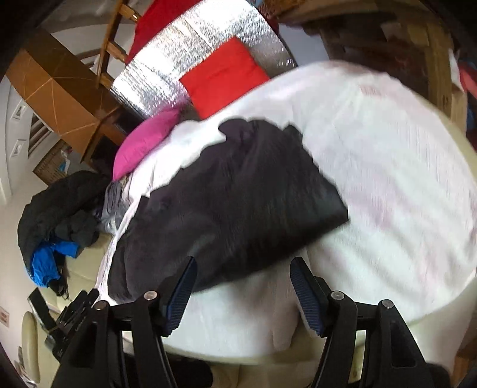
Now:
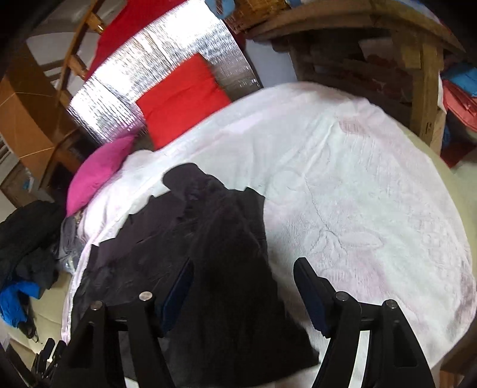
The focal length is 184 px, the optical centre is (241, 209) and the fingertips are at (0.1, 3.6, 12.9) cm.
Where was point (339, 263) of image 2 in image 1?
[361, 178]
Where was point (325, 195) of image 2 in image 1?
[350, 135]
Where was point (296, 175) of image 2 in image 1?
[327, 121]
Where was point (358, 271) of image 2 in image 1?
[377, 183]
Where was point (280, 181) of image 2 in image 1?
[314, 126]
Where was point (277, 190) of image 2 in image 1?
[312, 132]
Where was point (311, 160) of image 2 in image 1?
[338, 112]
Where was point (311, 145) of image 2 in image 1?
[338, 103]
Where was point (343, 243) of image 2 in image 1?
[364, 165]
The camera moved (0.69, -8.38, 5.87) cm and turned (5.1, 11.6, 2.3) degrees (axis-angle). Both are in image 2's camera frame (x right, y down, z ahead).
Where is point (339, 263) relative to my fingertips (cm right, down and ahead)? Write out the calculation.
Match in image 1: (361, 178)
Lens distortion: too large to triangulate
Estimated depth ~ 16.6 cm
Right of the camera ~ 10.2 cm
Down from the camera ~ 5.7 cm
Offset = (right, down, depth) - fingertips = (10.2, 5.7, 16.6) - (0.1, 3.6, 12.9) = (10.1, 2.1, 3.7) cm
Would the fingertips close on that exact spot? no
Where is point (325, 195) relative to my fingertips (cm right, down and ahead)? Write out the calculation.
Match in image 1: (350, 135)
Lens distortion: too large to triangulate
Estimated depth ~ 21.8 cm
Right of the camera ~ 10.8 cm
Down from the camera ~ -1.7 cm
Offset = (right, down, depth) - fingertips = (10.8, -1.7, 21.8) - (0.1, 3.6, 12.9) = (10.7, -5.3, 8.9) cm
Would the fingertips close on that exact spot? no
